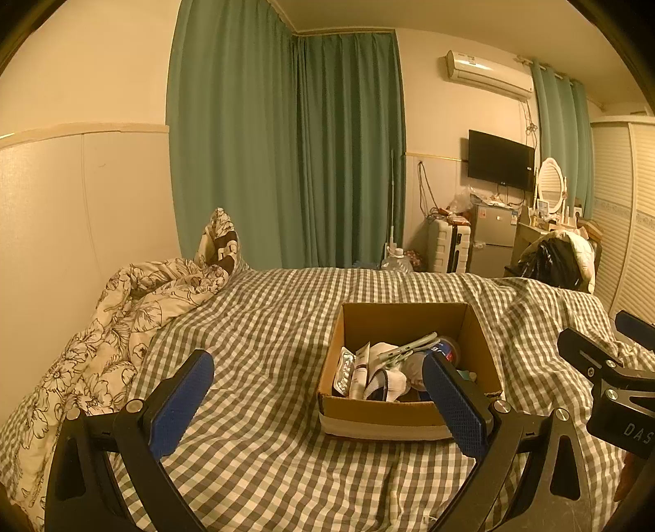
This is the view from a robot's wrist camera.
Estimate how far from the lens the crumpled floral quilt at (121, 328) is. [centimetres] 39.1
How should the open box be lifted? Support it from underneath and keep it level so nothing spills out.
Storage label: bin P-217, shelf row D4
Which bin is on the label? Bin P-217
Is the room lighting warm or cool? Warm
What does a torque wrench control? How tightly a fastener is turned
The point at (345, 369) is further than the open cardboard box at (381, 412) by how much? [centimetres] 11.8
Which one is closer to the lens, the spot at pixel (302, 120) or the spot at pixel (461, 221), in this image? spot at pixel (461, 221)
How far does the camera sit from the spot at pixel (445, 333)? [centimetres] 39.7
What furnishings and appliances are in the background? Curtains, air conditioner, TV, small fridge, oval mirror, wardrobe
